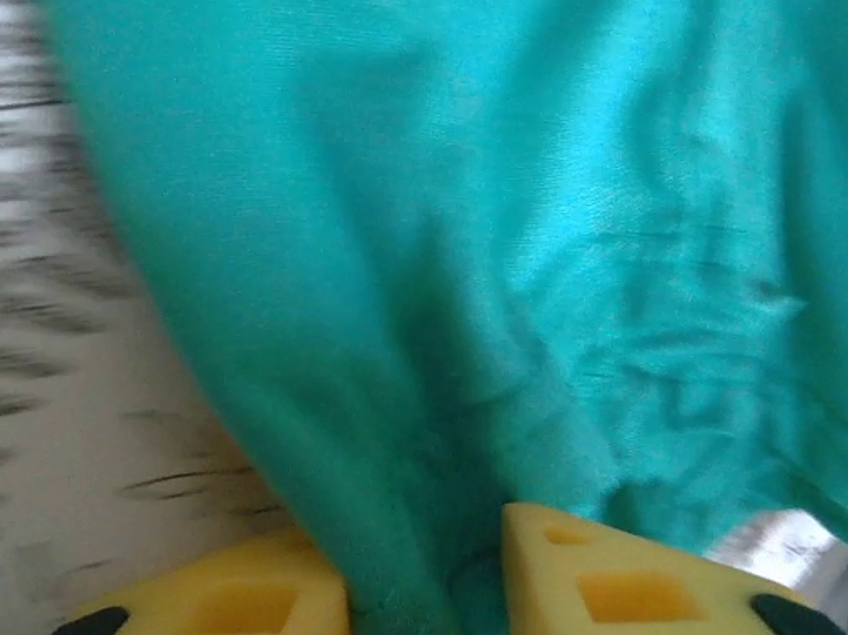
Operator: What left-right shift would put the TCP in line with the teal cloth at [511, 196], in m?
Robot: Close to 0.011 m to the right.
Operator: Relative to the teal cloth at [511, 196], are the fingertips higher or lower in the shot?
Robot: The fingertips are lower in the shot.
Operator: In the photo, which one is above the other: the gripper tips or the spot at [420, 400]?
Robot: The spot at [420, 400] appears above the gripper tips in the photo.
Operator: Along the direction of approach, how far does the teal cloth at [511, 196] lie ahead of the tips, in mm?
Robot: 30 mm more.
